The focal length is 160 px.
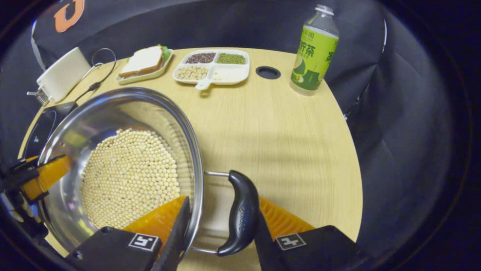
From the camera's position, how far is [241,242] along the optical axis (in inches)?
3.53

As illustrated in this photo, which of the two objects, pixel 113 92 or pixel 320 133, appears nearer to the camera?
pixel 113 92

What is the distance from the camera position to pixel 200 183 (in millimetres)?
103

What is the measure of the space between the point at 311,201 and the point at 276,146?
3.96 inches

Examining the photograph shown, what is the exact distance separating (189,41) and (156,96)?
47.4cm

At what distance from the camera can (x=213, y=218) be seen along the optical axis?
15.6 cm

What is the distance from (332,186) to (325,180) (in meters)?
0.01

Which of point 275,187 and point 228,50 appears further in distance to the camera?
point 228,50

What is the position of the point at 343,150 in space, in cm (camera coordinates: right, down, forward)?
(17.5, 2.6, 21.9)

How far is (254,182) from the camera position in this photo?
0.611 ft

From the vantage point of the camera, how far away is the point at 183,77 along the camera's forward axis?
0.938 ft

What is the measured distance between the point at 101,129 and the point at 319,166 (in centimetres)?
34.2

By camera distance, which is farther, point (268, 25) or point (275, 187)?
point (268, 25)

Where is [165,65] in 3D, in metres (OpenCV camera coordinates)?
(-0.175, -0.198, 0.316)

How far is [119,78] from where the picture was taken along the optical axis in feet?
0.95

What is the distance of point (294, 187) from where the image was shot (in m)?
0.18

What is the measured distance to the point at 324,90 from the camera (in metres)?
0.30
